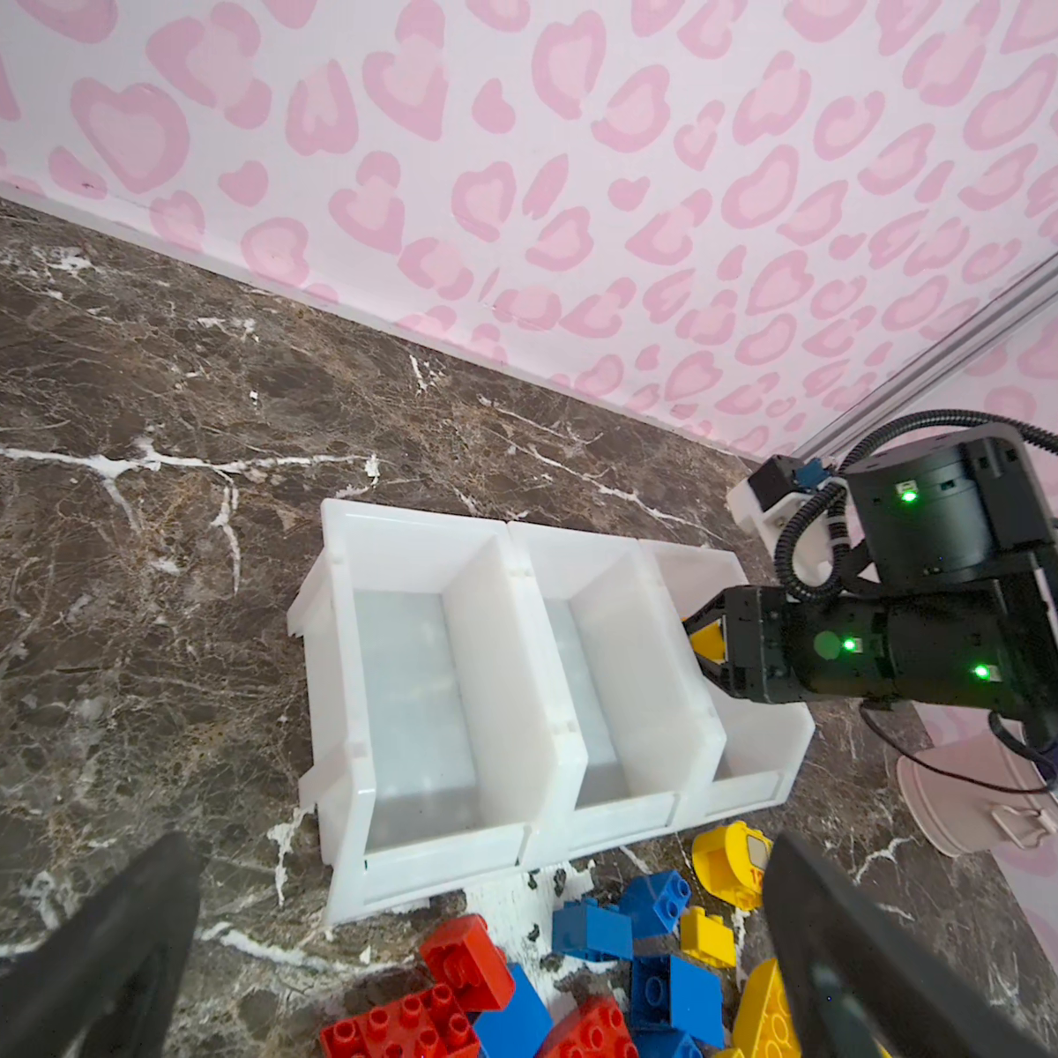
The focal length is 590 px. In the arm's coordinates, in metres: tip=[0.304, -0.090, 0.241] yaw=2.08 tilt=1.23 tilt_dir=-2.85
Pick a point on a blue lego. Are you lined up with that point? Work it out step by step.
Blue lego: at (675, 989)
Going straight down, the gripper lands at: (193, 983)
Offset right in the image ≈ 0.244 m
Offset up in the image ≈ 0.005 m
Image right, in the arm's axes = (cos(yaw), sin(yaw)) = (cos(2.08), sin(2.08)) = (-0.487, 0.873)
Image up, in the arm's axes = (-sin(yaw), cos(yaw)) = (-0.873, -0.487)
Move = offset right × image right + offset up × image up = 0.244 × (-0.487, 0.873) + 0.005 × (-0.873, -0.487) = (-0.123, 0.211) m
Goal = tip + move = (0.304, -0.090) + (-0.123, 0.211) = (0.181, 0.121) m
Length of the move = √((-0.123)² + 0.211²) = 0.244 m
Lined up (within 0.02 m)? 0.244 ≥ 0.02, so no
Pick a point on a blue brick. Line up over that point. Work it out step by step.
Blue brick: at (658, 894)
Going straight down, the gripper lands at: (193, 983)
Offset right in the image ≈ 0.239 m
Offset up in the image ≈ 0.046 m
Image right, in the arm's axes = (cos(yaw), sin(yaw)) = (cos(2.08), sin(2.08)) = (-0.487, 0.873)
Image up, in the arm's axes = (-sin(yaw), cos(yaw)) = (-0.873, -0.487)
Move = offset right × image right + offset up × image up = 0.239 × (-0.487, 0.873) + 0.046 × (-0.873, -0.487) = (-0.157, 0.186) m
Goal = tip + move = (0.304, -0.090) + (-0.157, 0.186) = (0.147, 0.096) m
Length of the move = √((-0.157)² + 0.186²) = 0.243 m
Lined up before the move (within 0.02 m)? 0.243 ≥ 0.02, so no
